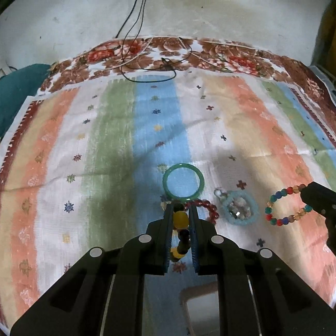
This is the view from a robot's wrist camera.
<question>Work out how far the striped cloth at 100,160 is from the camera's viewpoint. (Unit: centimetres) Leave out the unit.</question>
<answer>31.1</answer>
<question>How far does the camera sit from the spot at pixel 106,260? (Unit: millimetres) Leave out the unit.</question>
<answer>65</answer>
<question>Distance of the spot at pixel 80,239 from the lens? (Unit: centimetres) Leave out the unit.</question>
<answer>22.1</answer>
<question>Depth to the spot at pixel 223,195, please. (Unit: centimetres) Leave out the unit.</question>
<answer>26.9</answer>
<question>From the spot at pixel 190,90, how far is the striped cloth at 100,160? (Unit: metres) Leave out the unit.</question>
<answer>0.336</answer>
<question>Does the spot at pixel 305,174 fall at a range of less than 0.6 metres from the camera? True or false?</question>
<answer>true</answer>
